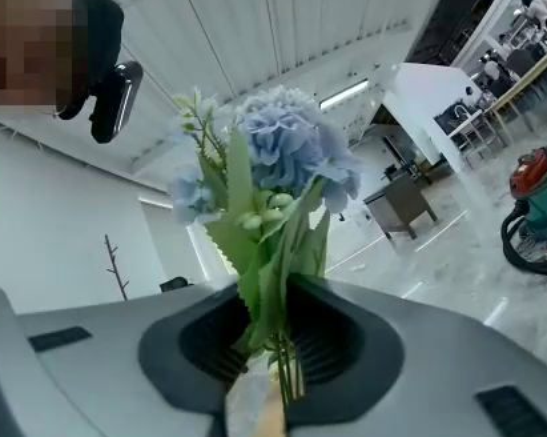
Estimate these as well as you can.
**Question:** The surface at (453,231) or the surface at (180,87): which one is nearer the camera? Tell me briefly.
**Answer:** It's the surface at (453,231).

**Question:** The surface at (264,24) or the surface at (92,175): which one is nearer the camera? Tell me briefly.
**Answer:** It's the surface at (264,24).

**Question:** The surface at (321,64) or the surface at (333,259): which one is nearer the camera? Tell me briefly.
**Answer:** It's the surface at (321,64).

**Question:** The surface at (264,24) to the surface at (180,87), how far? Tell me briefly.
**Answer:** Looks like 1.24 meters.

